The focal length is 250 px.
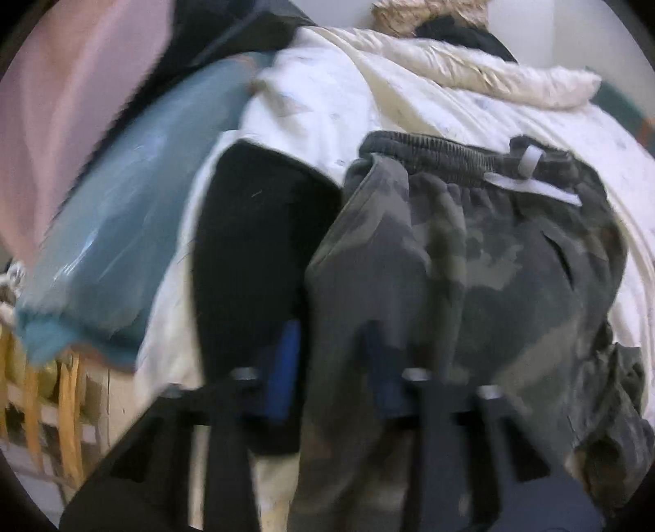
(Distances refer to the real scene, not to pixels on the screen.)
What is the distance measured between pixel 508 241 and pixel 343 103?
0.985 feet

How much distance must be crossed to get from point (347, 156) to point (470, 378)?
25.7 centimetres

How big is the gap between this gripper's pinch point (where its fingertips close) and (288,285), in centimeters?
4.2

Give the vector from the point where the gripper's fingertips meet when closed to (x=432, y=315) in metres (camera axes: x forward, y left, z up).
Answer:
(0.000, -0.058, 0.006)

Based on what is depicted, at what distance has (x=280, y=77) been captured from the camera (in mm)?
319

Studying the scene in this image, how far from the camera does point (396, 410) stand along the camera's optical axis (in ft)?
0.20

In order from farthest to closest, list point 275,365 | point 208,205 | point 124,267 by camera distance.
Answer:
point 208,205 > point 124,267 > point 275,365

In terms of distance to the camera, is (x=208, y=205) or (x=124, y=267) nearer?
(x=124, y=267)

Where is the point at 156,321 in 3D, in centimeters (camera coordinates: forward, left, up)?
(14.5, 12.2, -4.2)

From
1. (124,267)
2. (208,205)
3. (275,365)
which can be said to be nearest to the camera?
(275,365)

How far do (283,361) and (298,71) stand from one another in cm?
44.2

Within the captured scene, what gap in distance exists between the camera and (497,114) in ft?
1.34

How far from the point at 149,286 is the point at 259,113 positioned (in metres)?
0.27

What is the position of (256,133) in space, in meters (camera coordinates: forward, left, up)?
(0.248, 0.082, 0.146)

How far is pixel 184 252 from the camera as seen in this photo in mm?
159

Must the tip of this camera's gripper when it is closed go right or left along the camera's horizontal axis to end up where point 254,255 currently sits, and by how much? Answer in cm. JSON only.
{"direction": "left", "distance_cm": 4.8}

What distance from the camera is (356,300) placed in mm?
119

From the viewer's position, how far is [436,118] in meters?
0.36

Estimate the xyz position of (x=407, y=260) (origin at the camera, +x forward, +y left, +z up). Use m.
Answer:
(0.136, -0.043, 0.002)

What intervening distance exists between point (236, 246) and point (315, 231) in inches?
2.16

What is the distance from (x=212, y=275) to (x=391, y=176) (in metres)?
0.14

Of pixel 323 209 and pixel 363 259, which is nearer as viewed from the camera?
pixel 363 259

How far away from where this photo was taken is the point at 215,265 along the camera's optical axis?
148mm

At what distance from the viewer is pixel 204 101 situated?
0.711 feet

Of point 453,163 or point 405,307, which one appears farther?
point 453,163

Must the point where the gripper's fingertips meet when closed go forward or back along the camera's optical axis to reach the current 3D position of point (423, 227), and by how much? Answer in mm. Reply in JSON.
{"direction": "forward", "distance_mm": 31}

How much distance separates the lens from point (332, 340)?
0.375ft
